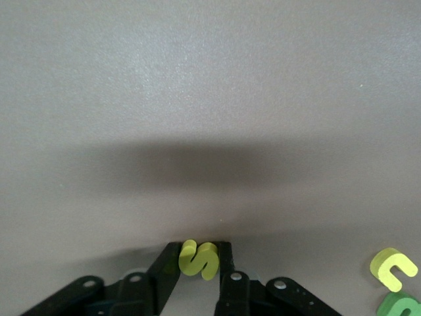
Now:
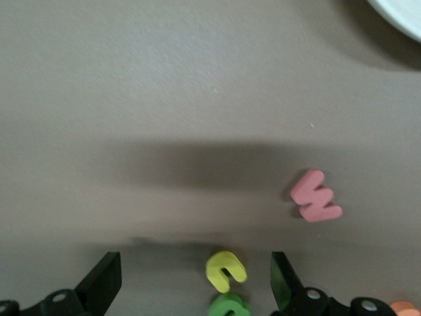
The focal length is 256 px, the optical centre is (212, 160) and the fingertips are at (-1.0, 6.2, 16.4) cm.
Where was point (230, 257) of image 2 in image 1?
[397, 253]
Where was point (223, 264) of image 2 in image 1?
[393, 262]
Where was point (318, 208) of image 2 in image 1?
out of view
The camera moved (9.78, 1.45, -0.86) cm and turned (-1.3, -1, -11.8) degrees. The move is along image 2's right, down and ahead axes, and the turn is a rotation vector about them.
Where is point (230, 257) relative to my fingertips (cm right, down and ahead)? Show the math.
Match in image 1: (397, 253)
Lens distortion: small
Corrected for the turn = (397, 253) rotated by (1.3, 1, 11.8) degrees = (380, 284)
Parallax in x = 380 - 230 = 150 px
Pixels from centre = 380 - 212 = 168 px
Depth = (focal length × move right - pixels from centre × move ahead) / parallax = (256 × 9.78 - 168 × (-0.86)) / 150 = (2503.68 - (-144.48)) / 150 = 2648.16 / 150 = 17.7 cm
Right of the camera = (x - centre x) × depth / focal length = (230 - 212) × 17.7 / 256 = 1.2 cm
Down from the camera = (y - centre y) × depth / focal length = (257 - 160) × 17.7 / 256 = 6.7 cm
From the fingertips = (right, down, depth) - fingertips = (1.2, 6.7, 17.7) - (-1.0, 6.2, 16.4) = (2.2, 0.5, 1.3) cm
Between the fingers? maybe
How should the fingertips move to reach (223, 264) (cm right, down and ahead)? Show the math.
Match in image 1: (393, 262)
Lens distortion: small
Corrected for the turn = (393, 262) rotated by (1.3, 1, 11.8) degrees = (374, 292)
Parallax in x = 374 - 223 = 151 px
Pixels from centre = 374 - 212 = 162 px
Depth = (focal length × move right - pixels from centre × move ahead) / parallax = (256 × 9.78 - 162 × (-0.86)) / 151 = (2503.68 - (-139.32)) / 151 = 2643 / 151 = 17.5 cm
Right of the camera = (x - centre x) × depth / focal length = (223 - 212) × 17.5 / 256 = 0.8 cm
Down from the camera = (y - centre y) × depth / focal length = (264 - 160) × 17.5 / 256 = 7.1 cm
From the fingertips = (right, down, depth) - fingertips = (0.8, 7.1, 17.5) - (-1.0, 6.2, 16.4) = (1.8, 0.9, 1.1) cm
Between the fingers? maybe
